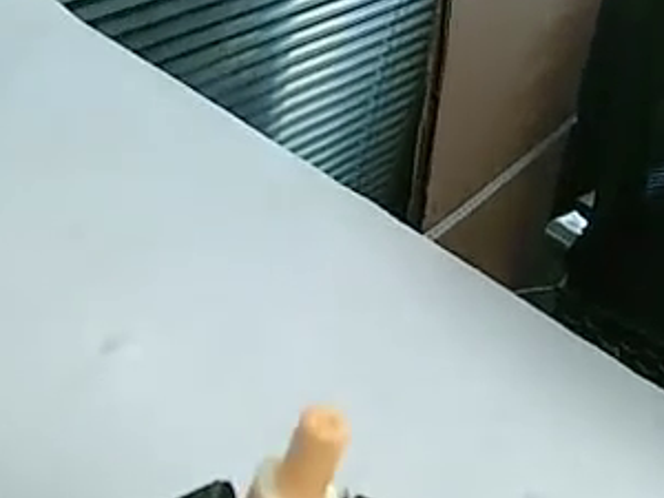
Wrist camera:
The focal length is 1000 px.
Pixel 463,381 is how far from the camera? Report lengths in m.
Relative to the camera, pixel 463,381 sits at a depth of 0.54 m.
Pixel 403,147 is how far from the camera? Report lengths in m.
Relative to the camera, pixel 403,147 sits at a depth of 1.42 m.
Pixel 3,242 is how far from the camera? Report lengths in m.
Relative to the camera, pixel 3,242 sits at a depth of 0.56 m.
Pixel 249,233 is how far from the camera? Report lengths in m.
Relative to the camera, pixel 249,233 sits at a depth of 0.60 m.
